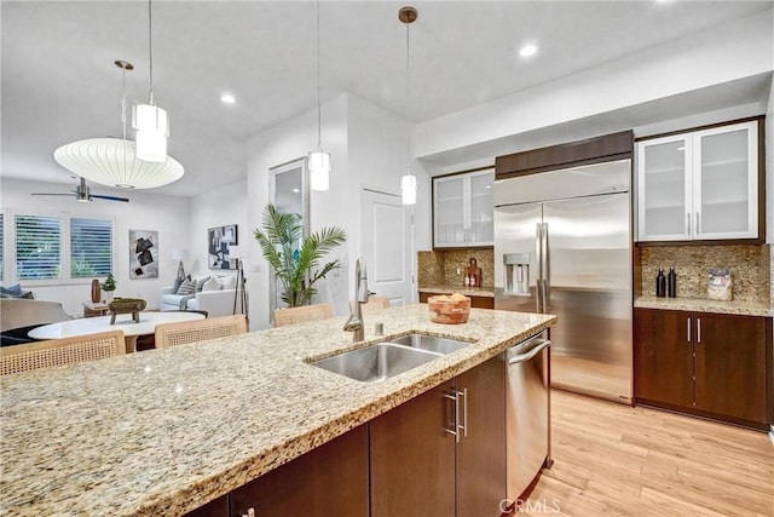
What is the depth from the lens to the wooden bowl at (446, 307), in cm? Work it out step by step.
Opposite edges: (427, 308), (470, 308)
Actual span across the line of sight ≈ 24.0 cm
Apparent span = 470 - 427 = 43 px
Focal length ≈ 340 px
Distance from the camera = focal length * actual span / apparent span = 340 * 24.0 / 43 = 189.8 cm
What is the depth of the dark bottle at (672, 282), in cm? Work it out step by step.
Opposite edges: (671, 267), (671, 298)
Actual span across the line of sight ≈ 27.8 cm
Apparent span = 298 - 267 = 31 px
Distance from the camera = focal length * actual span / apparent span = 340 * 27.8 / 31 = 304.9 cm
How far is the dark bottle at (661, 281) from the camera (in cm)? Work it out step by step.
Opposite edges: (661, 268), (661, 297)
Actual span across the line of sight ≈ 26.7 cm
Apparent span = 297 - 268 = 29 px
Distance from the camera = focal length * actual span / apparent span = 340 * 26.7 / 29 = 313.0 cm
